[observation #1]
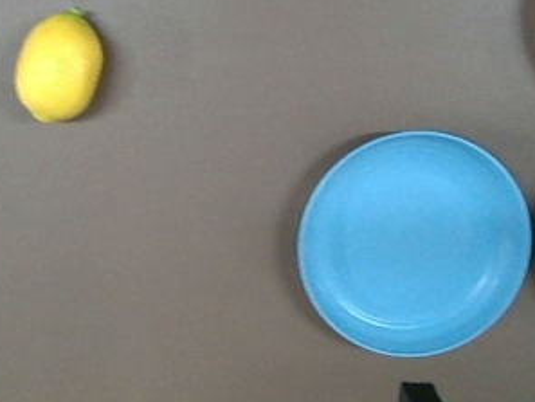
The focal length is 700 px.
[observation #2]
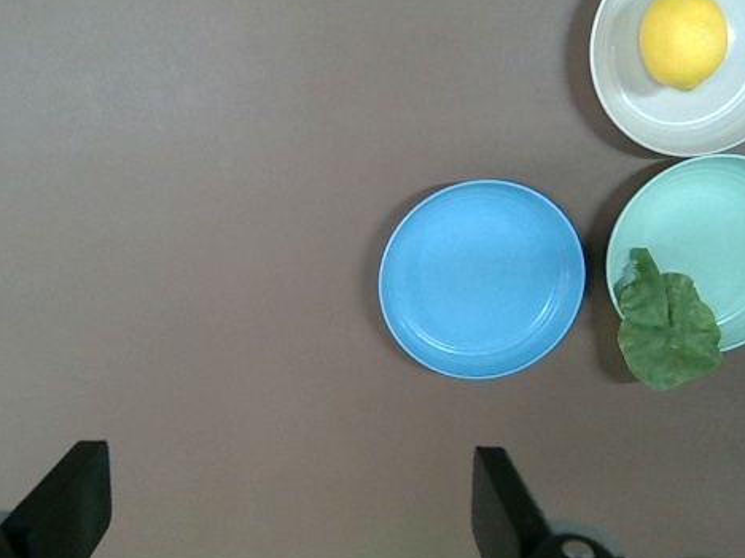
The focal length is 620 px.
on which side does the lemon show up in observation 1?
left

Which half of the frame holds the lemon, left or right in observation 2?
right

